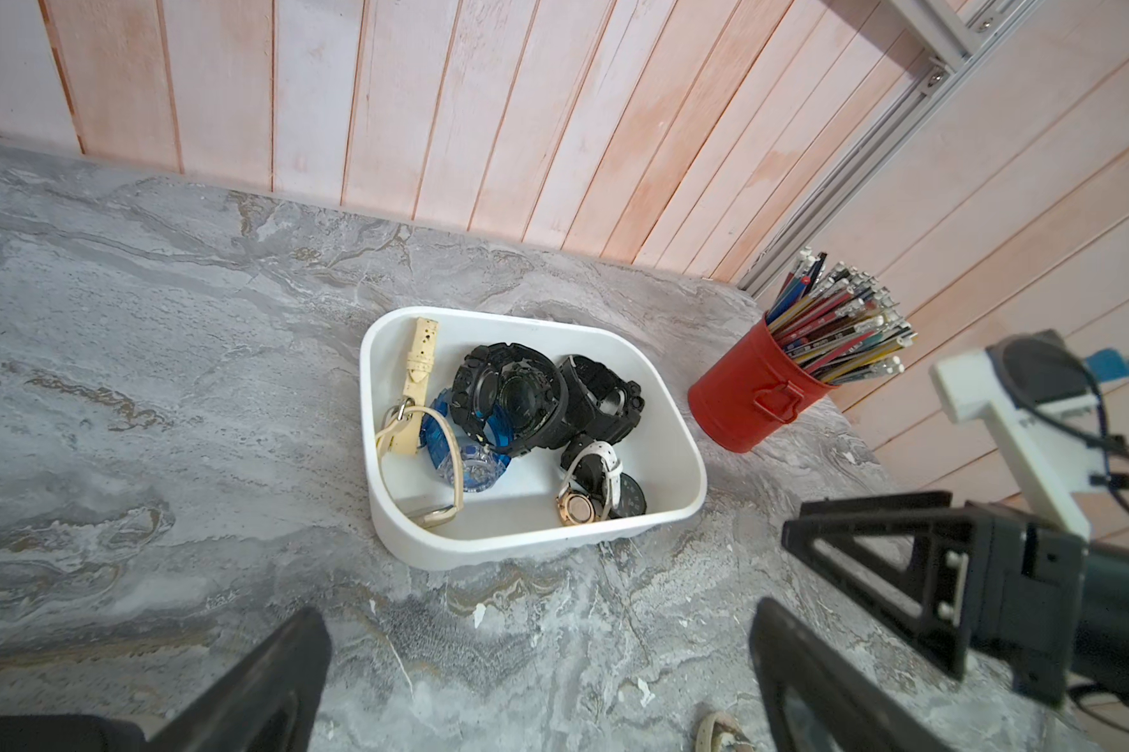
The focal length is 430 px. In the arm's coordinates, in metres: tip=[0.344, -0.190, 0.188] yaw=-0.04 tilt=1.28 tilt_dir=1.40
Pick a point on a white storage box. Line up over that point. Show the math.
White storage box: at (653, 453)
Going straight down, the gripper lands at: (395, 735)
Offset right in the image ≈ 0.163 m
Offset up in the image ≈ 0.177 m
Image right, in the arm's axes = (cos(yaw), sin(yaw)) = (cos(-0.04), sin(-0.04)) = (0.999, -0.040)
Image up, in the arm's axes = (-sin(yaw), cos(yaw)) = (0.040, 0.999)
Move = offset right × image right + offset up × image up = 0.163 × (0.999, -0.040) + 0.177 × (0.040, 0.999) = (0.170, 0.170) m
Target = tip + move = (0.344, -0.190) + (0.170, 0.170) = (0.514, -0.020) m
Length of the move = √(0.170² + 0.170²) = 0.240 m
Lined up already (within 0.02 m)? 0.240 ≥ 0.02, so no
